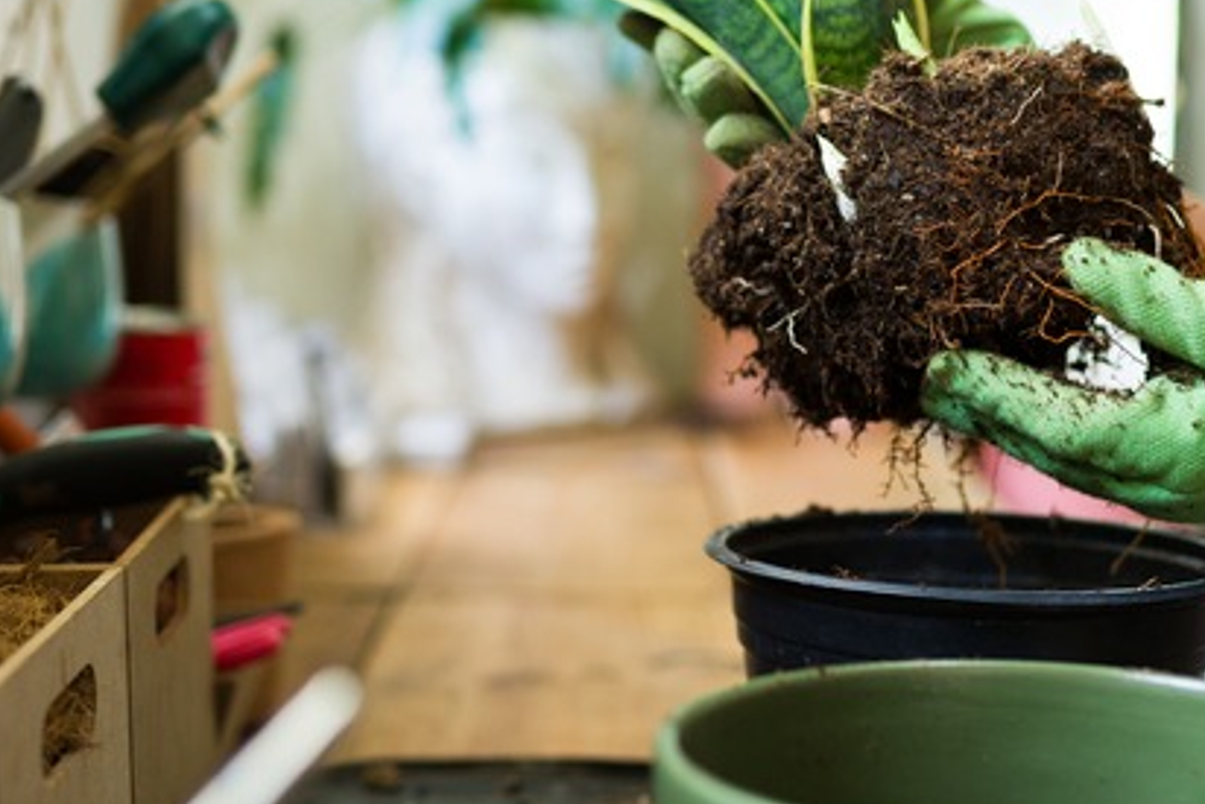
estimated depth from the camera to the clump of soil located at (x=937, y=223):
72.2 cm
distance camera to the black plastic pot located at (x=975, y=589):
75.8 cm
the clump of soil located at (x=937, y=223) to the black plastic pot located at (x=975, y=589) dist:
12.4 cm
